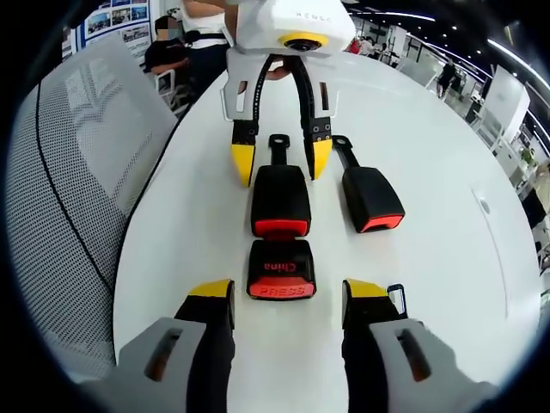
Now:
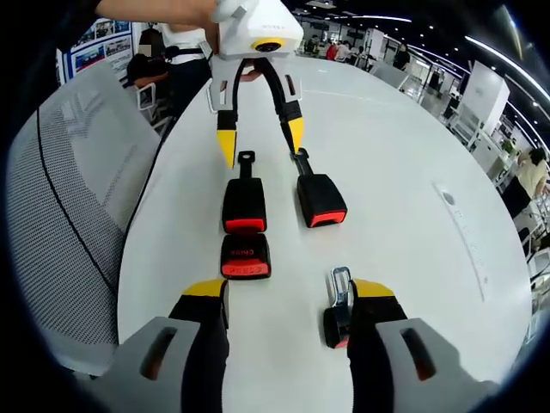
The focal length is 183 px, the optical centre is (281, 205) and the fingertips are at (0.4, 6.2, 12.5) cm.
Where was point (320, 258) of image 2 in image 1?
[370, 270]
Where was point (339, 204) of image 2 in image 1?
[395, 206]
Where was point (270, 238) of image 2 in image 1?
[311, 245]
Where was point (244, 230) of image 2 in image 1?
[280, 234]
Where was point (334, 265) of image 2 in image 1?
[388, 282]
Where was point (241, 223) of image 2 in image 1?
[277, 224]
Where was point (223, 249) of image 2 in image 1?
[251, 258]
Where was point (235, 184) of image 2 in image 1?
[267, 173]
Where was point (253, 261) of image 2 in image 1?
[293, 279]
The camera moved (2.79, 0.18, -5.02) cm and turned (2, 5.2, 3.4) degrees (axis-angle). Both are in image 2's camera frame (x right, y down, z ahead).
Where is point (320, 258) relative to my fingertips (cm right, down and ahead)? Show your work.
Same point in image 1: (370, 270)
Lens distortion: too large to triangulate
Estimated depth ≈ 20.3 cm
Right of the camera ≈ 4.6 cm
Down from the camera ≈ 6.2 cm
Offset = (right, down, depth) - fingertips = (4.6, 6.2, 20.3) - (0.4, 6.2, 12.5) = (4.2, 0.0, 7.8) cm
Between the fingers? no
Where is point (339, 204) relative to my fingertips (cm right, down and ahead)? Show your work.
Same point in image 1: (395, 206)
Lens distortion: too large to triangulate
Estimated depth ≈ 21.5 cm
Right of the camera ≈ 7.1 cm
Down from the camera ≈ -0.1 cm
Offset = (right, down, depth) - fingertips = (7.1, -0.1, 21.5) - (0.4, 6.2, 12.5) = (6.7, -6.3, 9.0) cm
Between the fingers? no
